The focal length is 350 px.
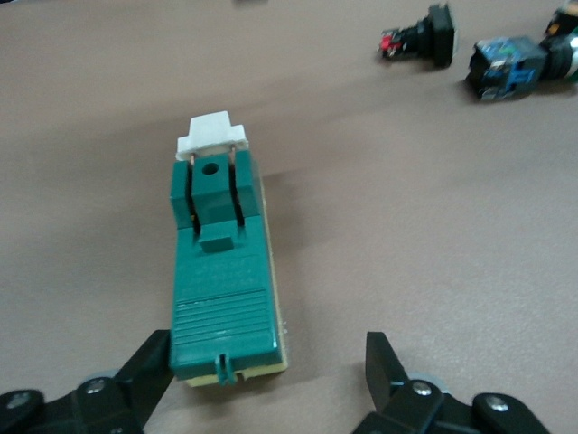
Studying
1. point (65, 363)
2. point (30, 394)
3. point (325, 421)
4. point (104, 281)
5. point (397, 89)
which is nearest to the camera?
point (30, 394)

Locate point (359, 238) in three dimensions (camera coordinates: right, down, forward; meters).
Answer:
(0.038, 0.010, 0.197)

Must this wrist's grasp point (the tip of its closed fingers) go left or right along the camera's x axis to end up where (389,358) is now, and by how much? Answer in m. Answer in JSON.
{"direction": "right", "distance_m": 0.046}

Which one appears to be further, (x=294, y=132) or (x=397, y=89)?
(x=397, y=89)

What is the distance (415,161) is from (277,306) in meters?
0.135

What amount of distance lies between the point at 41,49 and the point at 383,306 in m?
0.485

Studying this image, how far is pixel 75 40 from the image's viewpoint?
0.420m

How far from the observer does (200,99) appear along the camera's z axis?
307mm

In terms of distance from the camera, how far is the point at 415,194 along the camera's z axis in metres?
0.213

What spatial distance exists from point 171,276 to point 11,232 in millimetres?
123

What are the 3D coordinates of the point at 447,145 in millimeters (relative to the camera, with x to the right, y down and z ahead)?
(106, -52, 238)

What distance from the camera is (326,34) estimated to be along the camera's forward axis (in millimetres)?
363

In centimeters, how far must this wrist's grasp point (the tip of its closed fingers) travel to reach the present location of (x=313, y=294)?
3.6

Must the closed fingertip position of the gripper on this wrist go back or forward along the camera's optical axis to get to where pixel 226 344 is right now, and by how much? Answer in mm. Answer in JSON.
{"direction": "back", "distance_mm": 29}

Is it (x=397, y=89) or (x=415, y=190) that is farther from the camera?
(x=397, y=89)

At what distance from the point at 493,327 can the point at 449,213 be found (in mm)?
68

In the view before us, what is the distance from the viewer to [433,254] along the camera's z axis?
0.185 m

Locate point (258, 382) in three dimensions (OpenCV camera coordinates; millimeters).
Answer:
(-15, 71, 153)

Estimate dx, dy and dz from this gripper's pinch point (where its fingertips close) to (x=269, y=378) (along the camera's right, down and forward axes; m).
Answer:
(0.001, 0.007, -0.011)

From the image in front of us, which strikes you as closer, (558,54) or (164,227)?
(164,227)

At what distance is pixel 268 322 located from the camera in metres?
0.140

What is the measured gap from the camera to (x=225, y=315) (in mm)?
143

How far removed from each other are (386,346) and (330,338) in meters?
0.034

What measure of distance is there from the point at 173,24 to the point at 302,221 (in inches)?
13.84

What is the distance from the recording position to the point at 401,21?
1.199ft

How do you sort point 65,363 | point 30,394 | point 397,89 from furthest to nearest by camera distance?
1. point 397,89
2. point 65,363
3. point 30,394

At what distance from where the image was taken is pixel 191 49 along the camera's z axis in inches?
14.64
